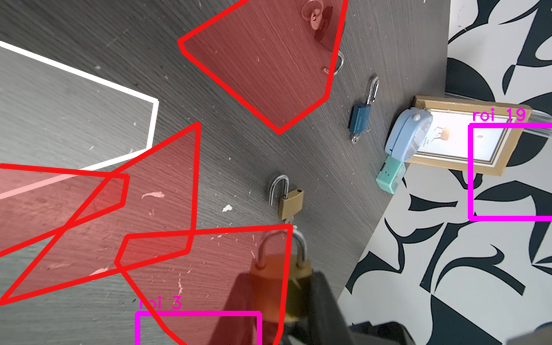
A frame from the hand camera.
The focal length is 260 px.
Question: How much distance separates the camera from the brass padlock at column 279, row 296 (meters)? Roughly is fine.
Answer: 0.09 meters

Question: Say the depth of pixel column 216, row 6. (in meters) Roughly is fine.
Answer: 0.16 meters

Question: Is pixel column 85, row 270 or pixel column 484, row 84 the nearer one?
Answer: pixel column 85, row 270

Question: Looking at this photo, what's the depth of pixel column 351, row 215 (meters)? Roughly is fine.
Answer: 0.51 meters

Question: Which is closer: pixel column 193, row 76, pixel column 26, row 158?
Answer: pixel column 26, row 158

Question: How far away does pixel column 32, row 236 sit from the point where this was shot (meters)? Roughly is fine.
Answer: 0.15 meters

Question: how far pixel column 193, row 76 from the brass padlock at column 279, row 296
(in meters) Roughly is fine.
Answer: 0.14 meters

